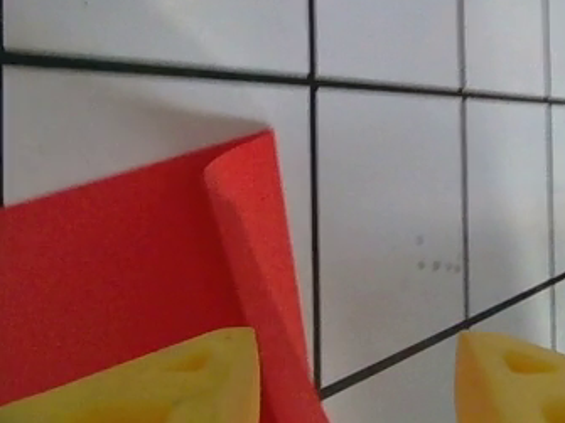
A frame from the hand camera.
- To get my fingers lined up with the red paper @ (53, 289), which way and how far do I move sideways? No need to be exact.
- 6 centimeters left.
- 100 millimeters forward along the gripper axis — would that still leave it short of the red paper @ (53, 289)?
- Nope.
